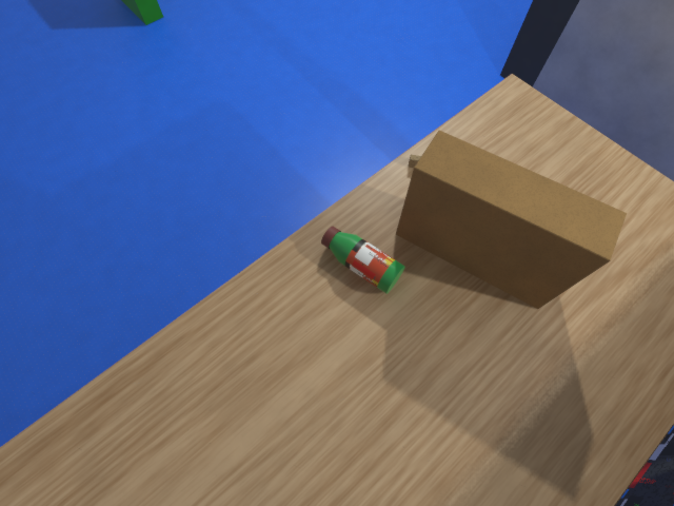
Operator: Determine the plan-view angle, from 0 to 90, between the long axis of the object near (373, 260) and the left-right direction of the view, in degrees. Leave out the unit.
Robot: 37
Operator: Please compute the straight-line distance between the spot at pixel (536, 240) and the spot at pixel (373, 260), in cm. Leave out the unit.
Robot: 19.1
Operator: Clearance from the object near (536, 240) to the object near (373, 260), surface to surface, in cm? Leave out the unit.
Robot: 4.7
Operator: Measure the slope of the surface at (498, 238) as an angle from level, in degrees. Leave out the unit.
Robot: 90
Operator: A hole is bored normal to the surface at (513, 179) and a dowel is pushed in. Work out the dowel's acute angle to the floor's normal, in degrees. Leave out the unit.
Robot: 0
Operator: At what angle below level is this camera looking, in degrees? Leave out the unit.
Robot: 64
